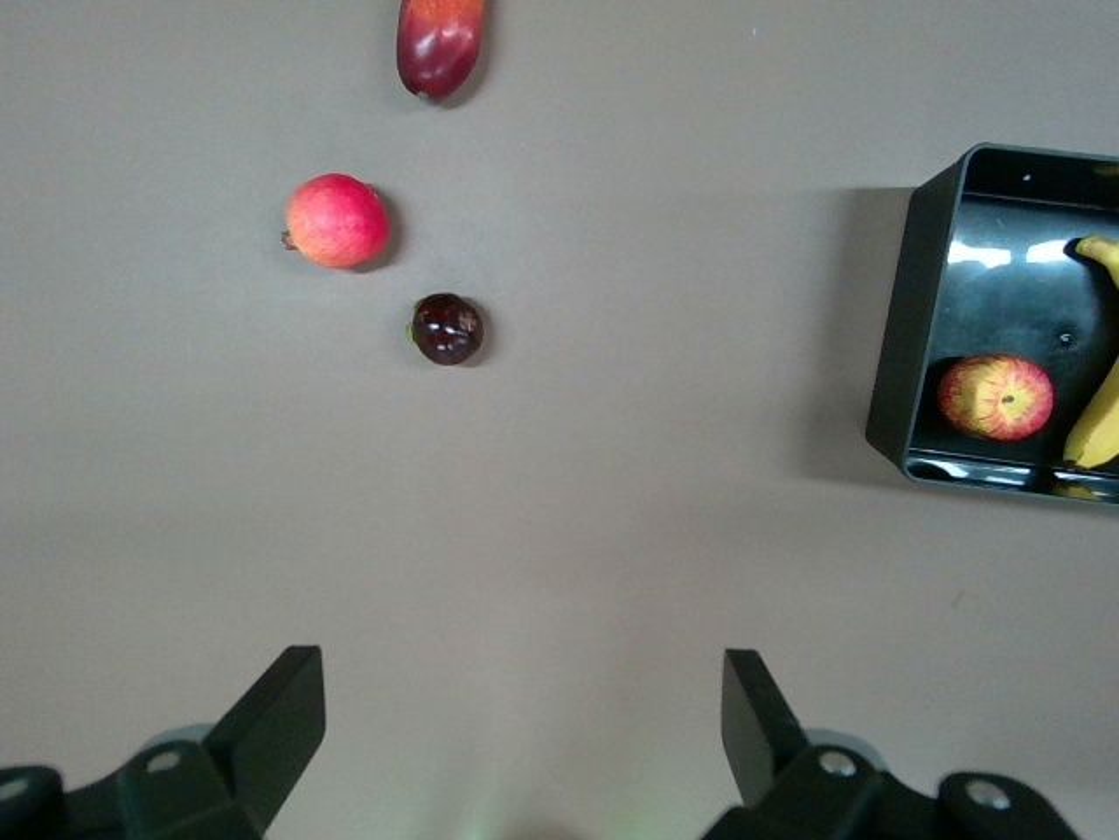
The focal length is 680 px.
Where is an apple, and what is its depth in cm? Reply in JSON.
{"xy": [992, 394], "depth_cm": 52.0}
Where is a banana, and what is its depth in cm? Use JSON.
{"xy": [1093, 438], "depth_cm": 54.6}
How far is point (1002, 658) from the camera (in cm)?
61.7
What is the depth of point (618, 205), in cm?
57.8
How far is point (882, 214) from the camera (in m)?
0.566
